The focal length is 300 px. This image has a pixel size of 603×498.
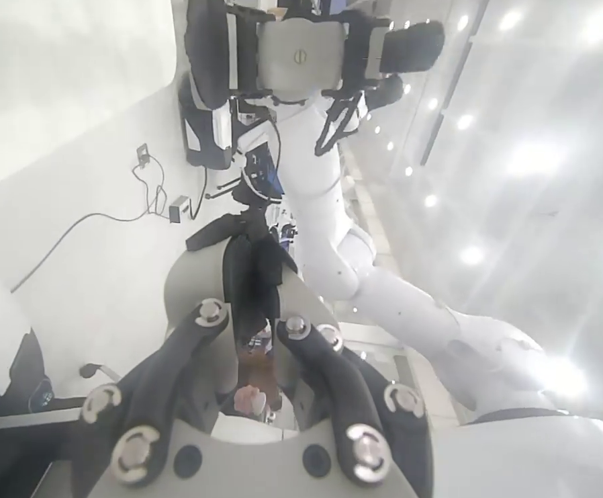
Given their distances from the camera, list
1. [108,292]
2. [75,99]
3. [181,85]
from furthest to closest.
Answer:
[181,85] → [108,292] → [75,99]

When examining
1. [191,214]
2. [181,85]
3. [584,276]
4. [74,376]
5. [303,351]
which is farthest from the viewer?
[584,276]

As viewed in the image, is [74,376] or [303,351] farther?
[74,376]

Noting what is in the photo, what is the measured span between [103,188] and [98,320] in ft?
2.08

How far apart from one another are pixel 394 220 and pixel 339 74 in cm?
676.9

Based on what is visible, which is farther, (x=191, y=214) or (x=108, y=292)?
(x=191, y=214)

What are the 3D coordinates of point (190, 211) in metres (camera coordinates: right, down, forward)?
(-0.939, -0.312, 2.368)

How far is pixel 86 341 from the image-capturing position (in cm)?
126.4

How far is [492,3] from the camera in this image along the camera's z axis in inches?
205.58

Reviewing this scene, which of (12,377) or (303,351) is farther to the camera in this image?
(12,377)

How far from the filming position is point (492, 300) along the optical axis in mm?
5191

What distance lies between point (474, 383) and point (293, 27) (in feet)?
1.63

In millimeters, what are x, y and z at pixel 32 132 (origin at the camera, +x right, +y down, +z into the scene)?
(-202, -87, 197)

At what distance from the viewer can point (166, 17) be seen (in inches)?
15.35

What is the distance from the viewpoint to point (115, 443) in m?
0.06

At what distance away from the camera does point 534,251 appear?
4623 mm

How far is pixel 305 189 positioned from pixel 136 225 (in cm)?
151.1

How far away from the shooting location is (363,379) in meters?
0.08

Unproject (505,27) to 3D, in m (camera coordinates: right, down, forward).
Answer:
(3.019, -3.358, 5.020)

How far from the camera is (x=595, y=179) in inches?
159.26

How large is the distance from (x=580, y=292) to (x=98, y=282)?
512.5 centimetres

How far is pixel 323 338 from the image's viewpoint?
91mm

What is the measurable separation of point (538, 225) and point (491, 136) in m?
1.58
